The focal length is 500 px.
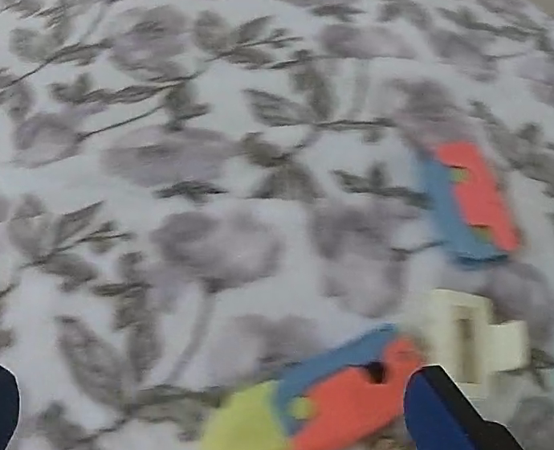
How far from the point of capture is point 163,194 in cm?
27.2

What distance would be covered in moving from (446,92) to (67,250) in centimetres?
25.9

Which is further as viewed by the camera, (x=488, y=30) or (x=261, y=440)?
(x=488, y=30)

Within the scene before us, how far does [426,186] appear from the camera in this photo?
27.1 centimetres

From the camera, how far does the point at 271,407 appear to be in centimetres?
21.0

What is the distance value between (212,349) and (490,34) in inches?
12.27

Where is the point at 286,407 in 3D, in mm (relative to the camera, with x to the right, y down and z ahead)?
(6, 80, 207)

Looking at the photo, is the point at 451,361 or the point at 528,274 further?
the point at 528,274

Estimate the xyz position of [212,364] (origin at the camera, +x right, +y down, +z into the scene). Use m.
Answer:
(-0.030, 0.068, 0.231)

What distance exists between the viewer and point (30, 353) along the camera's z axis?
227mm

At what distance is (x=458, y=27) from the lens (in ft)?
1.135

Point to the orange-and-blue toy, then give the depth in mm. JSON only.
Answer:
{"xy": [310, 407], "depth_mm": 206}

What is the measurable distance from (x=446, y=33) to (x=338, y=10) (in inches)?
3.34

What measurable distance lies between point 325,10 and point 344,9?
0.015 m

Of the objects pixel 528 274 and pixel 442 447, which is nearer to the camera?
pixel 442 447

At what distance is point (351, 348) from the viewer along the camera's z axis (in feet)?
0.726

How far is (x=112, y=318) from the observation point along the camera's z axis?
0.238m

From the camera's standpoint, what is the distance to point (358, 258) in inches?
10.18
